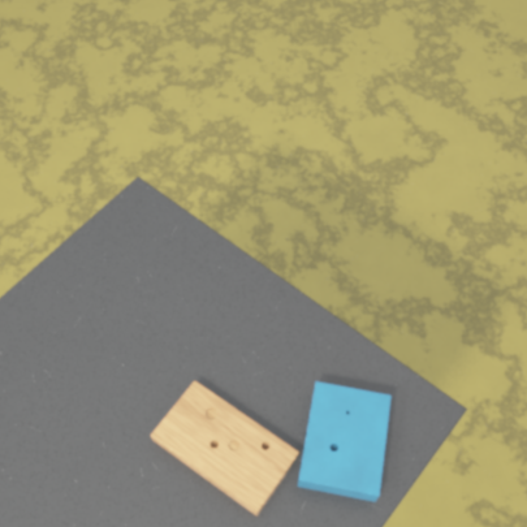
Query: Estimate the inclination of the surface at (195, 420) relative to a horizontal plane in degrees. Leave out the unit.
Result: 0
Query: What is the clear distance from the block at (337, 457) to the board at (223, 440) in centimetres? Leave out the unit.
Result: 0.4
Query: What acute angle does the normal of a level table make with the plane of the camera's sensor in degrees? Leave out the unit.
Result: 59
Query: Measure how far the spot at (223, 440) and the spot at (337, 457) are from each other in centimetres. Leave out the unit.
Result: 12.2
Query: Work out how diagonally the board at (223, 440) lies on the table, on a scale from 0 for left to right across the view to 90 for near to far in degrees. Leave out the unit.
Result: 35
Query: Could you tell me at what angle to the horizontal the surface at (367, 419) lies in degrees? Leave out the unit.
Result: 0
